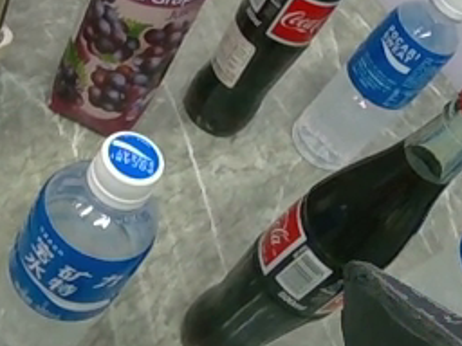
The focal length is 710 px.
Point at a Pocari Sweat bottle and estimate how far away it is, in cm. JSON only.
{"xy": [85, 238], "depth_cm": 33.0}
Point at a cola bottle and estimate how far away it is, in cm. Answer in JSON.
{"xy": [367, 211], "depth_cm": 35.9}
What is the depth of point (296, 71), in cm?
74.4
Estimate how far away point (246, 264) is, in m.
0.44
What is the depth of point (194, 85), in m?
0.63
